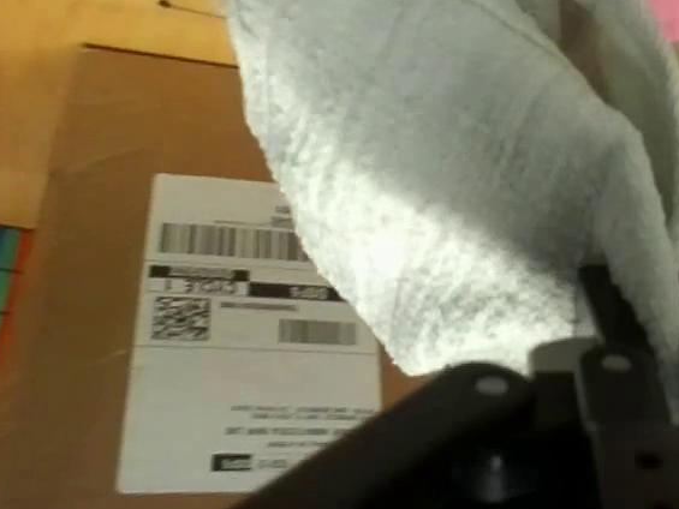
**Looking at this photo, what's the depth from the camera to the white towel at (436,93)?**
Around 0.161 meters.

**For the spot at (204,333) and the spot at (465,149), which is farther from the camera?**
That would be the spot at (204,333).

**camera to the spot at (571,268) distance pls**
The spot at (571,268) sits about 0.161 meters away.

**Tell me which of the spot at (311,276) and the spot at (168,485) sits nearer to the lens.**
The spot at (168,485) is closer to the camera.

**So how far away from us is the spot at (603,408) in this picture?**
0.111 meters, roughly.

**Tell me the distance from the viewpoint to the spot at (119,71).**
Estimated at 0.473 meters.

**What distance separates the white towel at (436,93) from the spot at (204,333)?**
Roughly 0.249 meters in a straight line.

